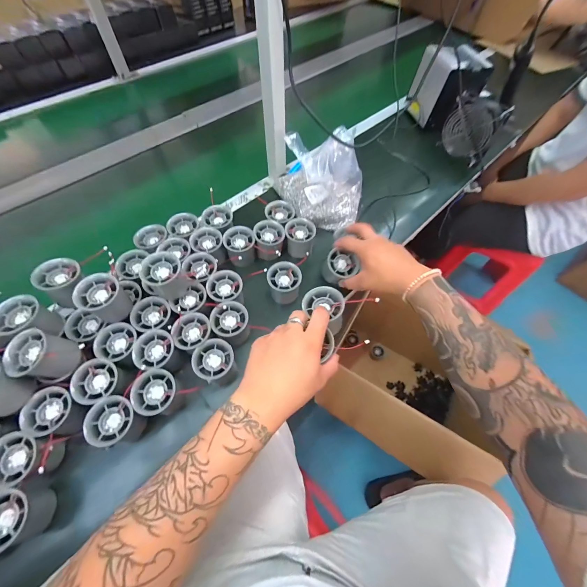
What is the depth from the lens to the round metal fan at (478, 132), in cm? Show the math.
Edge pixels: (489, 97), (455, 158)
Real size across the line of sight ≈ 17.5 cm
Size in pixels = √((489 − 455)² + (158 − 97)²) = 70 px
Focal length ≈ 280 px
Distance = focal length × real size / size in pixels = 280 × 17.5 / 70 = 70.0 cm
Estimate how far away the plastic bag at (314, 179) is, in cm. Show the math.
Edge pixels: (336, 128), (336, 231)
Real size across the line of sight ≈ 20.7 cm
Size in pixels = 231 − 128 = 103 px
Distance = focal length × real size / size in pixels = 280 × 20.7 / 103 = 56.3 cm
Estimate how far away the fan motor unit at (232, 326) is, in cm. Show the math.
Edge pixels: (232, 301), (232, 346)
Real size across the line of sight ≈ 7.1 cm
Size in pixels = 346 − 301 = 45 px
Distance = focal length × real size / size in pixels = 280 × 7.1 / 45 = 44.2 cm
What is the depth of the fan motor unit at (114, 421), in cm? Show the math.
Edge pixels: (83, 422), (146, 422)
Real size across the line of sight ≈ 8.5 cm
Size in pixels = 146 − 83 = 63 px
Distance = focal length × real size / size in pixels = 280 × 8.5 / 63 = 37.8 cm
